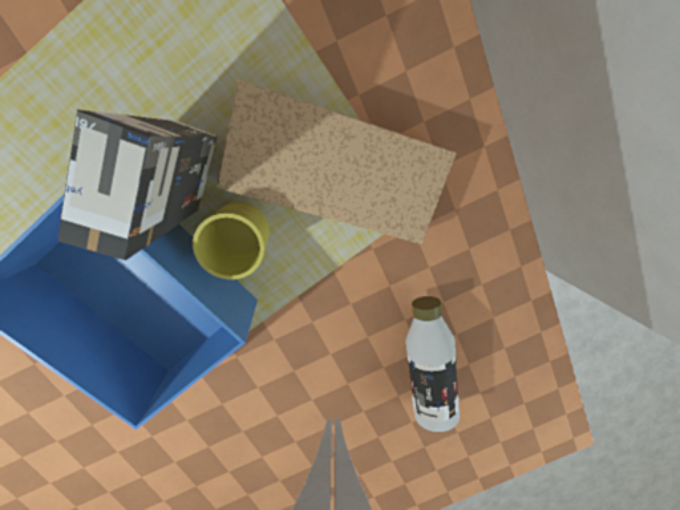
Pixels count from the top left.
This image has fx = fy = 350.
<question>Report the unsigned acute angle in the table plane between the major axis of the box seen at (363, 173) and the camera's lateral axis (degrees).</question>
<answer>17 deg</answer>
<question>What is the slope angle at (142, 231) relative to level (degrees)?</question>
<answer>90 deg</answer>
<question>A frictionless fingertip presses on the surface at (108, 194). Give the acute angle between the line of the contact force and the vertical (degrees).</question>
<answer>0 deg</answer>
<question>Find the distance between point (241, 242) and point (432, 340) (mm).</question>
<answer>215 mm</answer>
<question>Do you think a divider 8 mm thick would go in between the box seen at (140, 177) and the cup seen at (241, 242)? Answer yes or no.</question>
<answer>yes</answer>
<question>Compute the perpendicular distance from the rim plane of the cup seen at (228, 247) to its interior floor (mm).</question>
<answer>58 mm</answer>
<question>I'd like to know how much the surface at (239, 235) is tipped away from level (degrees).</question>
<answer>0 deg</answer>
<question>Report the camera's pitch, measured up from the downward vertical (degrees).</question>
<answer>19 deg</answer>
